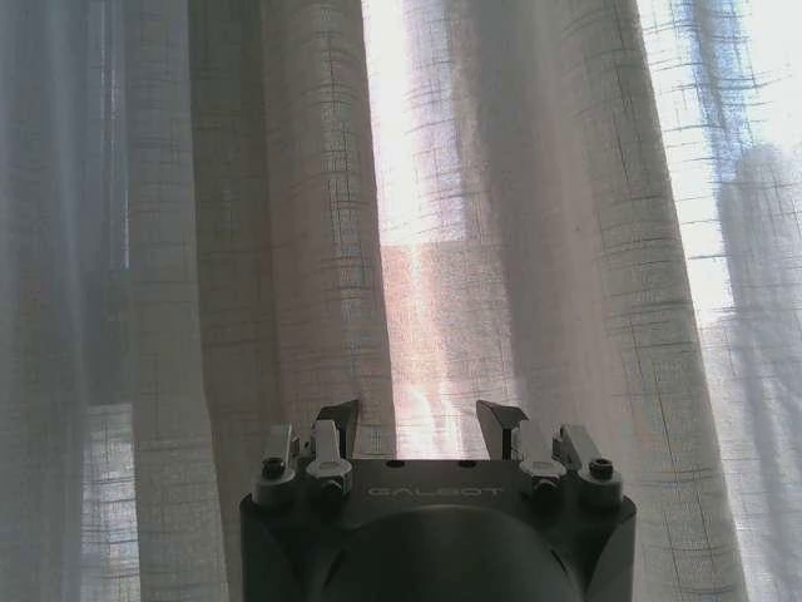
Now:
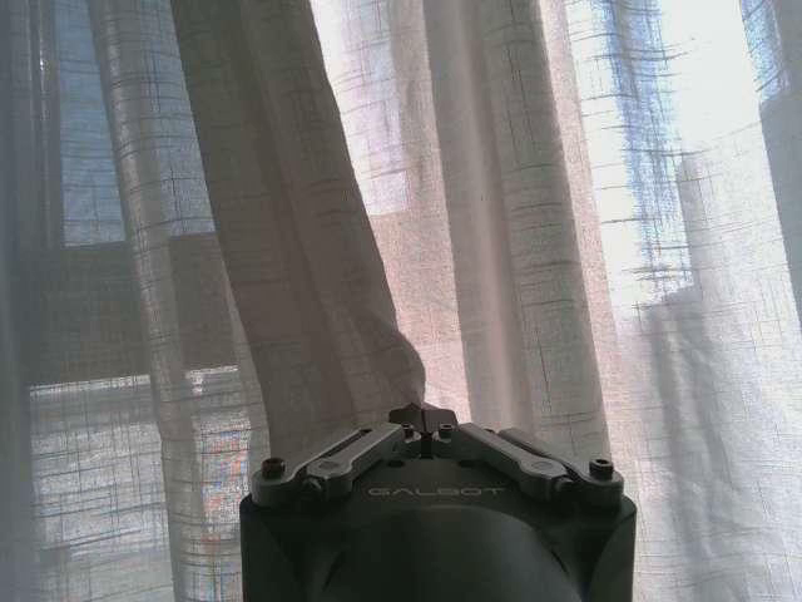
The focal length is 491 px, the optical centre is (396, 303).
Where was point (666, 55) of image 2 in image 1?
[756, 83]
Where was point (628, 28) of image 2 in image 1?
[714, 56]
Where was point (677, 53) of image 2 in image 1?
[768, 80]
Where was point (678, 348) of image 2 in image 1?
[775, 394]
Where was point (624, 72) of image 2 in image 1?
[711, 101]
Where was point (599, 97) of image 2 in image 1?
[685, 127]
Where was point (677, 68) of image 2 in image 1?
[768, 96]
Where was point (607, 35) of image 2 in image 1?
[693, 65]
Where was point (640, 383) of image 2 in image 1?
[734, 430]
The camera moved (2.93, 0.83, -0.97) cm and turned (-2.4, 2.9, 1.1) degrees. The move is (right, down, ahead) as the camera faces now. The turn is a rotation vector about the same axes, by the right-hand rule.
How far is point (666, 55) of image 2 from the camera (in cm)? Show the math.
In image 1: (756, 83)
Lens distortion: small
With the camera's turn undone = (756, 83) rotated by (2.4, -2.9, -1.1) degrees = (721, 59)
Shift in x = 721 - 666 = 55 px
Pixels from centre = 721 - 396 = 325 px
Depth = (focal length · move right - pixels from centre · move ahead) / shift = (491 · 2.93 - 325 · (-0.97)) / 55 = (1438.63 - (-315.25)) / 55 = 1753.88 / 55 = 31.9 cm
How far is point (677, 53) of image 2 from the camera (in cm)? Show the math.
In image 1: (768, 80)
Lens distortion: small
With the camera's turn undone = (768, 80) rotated by (2.4, -2.9, -1.1) degrees = (733, 56)
Shift in x = 733 - 677 = 56 px
Pixels from centre = 733 - 396 = 337 px
Depth = (focal length · move right - pixels from centre · move ahead) / shift = (491 · 2.93 - 337 · (-0.97)) / 56 = (1438.63 - (-326.89)) / 56 = 1765.52 / 56 = 31.5 cm
